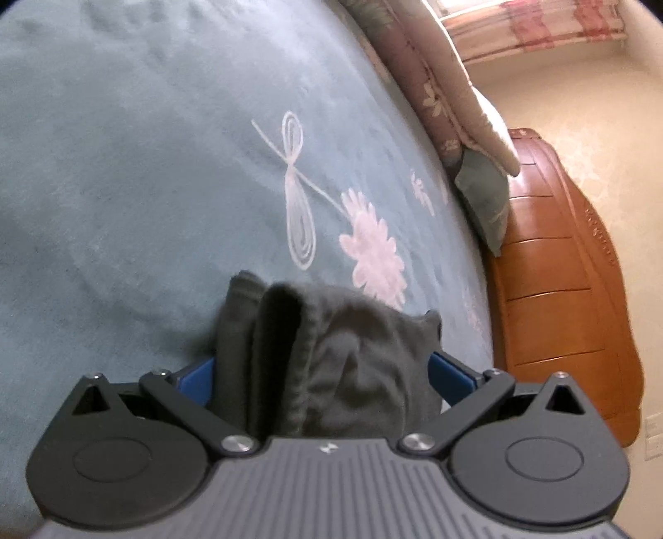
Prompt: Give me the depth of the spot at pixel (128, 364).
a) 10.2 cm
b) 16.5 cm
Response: a)

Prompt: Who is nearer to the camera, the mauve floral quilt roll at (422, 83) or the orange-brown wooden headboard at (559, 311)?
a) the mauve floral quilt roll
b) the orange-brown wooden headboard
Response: a)

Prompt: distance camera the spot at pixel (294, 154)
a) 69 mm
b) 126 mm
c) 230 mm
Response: c)

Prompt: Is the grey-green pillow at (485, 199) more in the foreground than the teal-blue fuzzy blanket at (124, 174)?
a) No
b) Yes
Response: a)

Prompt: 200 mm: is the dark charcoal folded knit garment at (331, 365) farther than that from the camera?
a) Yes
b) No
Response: b)

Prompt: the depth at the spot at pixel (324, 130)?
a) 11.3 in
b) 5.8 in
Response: a)

